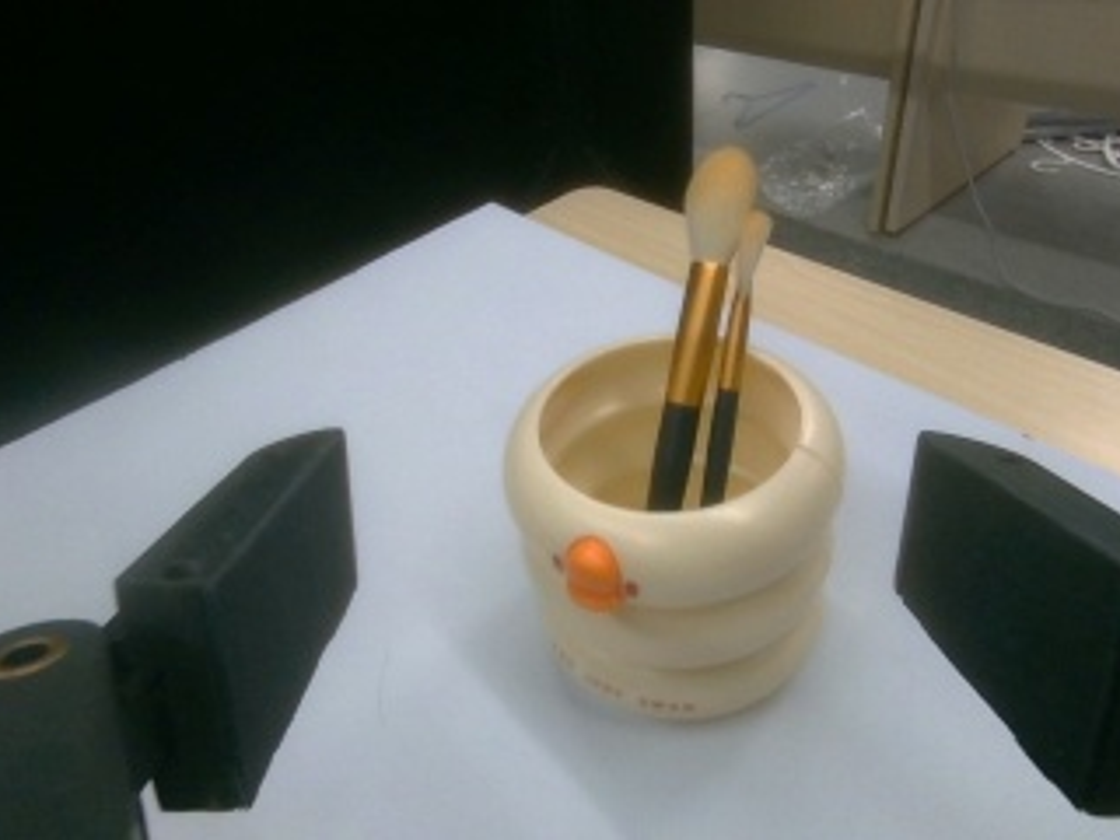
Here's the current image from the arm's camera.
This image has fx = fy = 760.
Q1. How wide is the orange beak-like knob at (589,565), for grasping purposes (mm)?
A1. 15 mm wide.

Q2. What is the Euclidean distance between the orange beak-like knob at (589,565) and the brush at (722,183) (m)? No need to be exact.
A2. It's about 0.12 m.

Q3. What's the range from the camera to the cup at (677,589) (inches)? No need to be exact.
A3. The depth is 8 in.

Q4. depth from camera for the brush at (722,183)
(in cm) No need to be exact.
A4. Somewhere near 22 cm.

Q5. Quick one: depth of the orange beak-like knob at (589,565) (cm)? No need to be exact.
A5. Looks like 20 cm.

